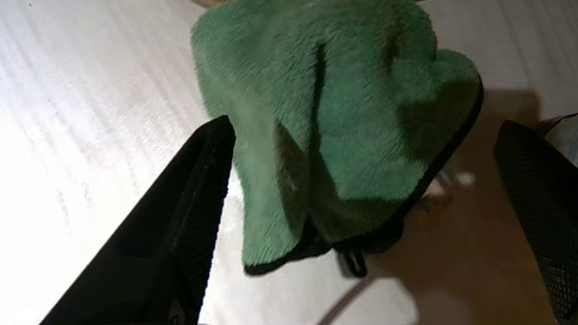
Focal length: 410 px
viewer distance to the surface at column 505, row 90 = 9 inches.
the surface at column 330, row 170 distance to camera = 7 inches.
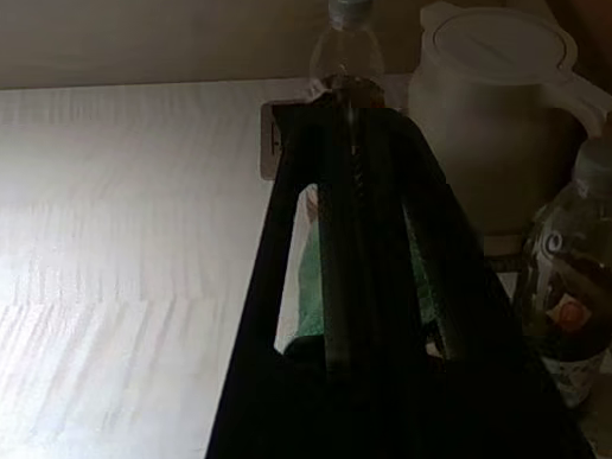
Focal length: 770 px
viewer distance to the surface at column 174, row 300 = 25 inches.
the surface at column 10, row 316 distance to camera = 25 inches.
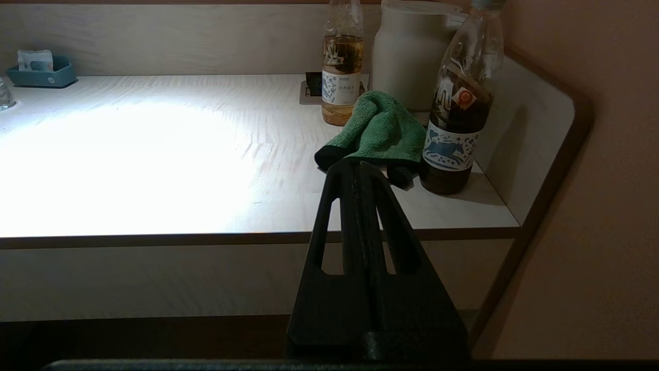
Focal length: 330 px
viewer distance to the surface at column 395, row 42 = 19 inches.
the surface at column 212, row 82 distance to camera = 29 inches.
